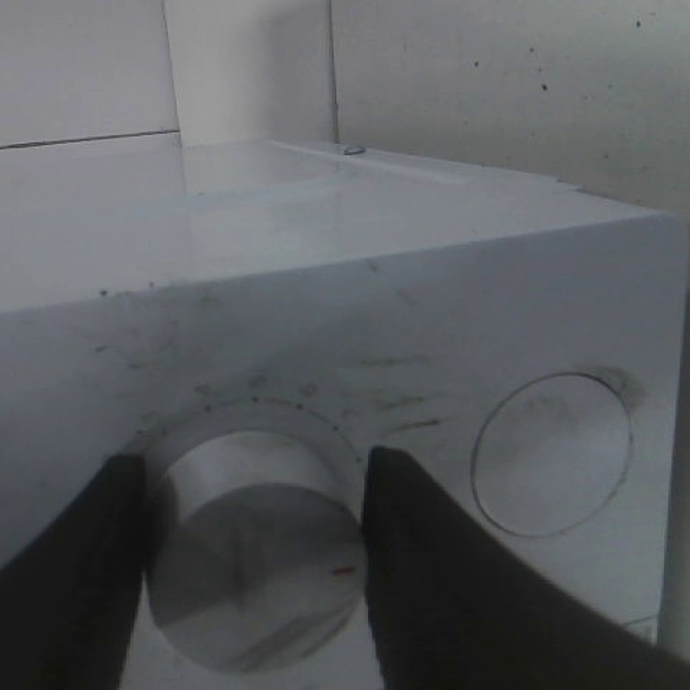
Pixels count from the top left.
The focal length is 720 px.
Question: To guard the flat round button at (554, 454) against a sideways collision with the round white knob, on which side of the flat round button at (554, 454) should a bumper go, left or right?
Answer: Left

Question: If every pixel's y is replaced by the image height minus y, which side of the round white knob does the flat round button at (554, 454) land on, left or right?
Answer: Right

